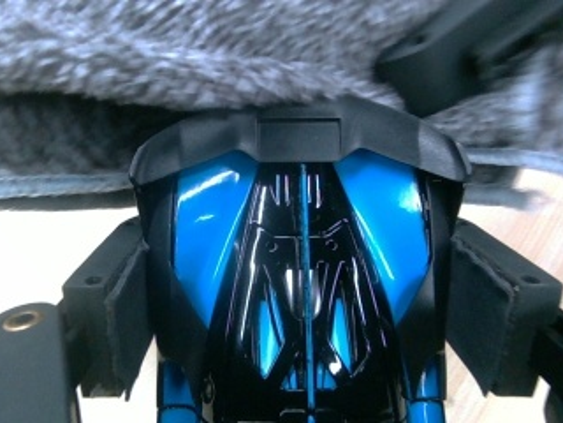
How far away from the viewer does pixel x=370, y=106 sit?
8.0 cm.
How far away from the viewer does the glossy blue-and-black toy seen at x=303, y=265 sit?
7.8 cm.
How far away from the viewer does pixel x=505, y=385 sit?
6.7 cm.
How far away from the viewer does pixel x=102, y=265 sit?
6.9 cm.
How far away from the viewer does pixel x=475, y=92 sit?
8.8 cm.
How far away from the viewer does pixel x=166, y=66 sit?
7.6 cm.
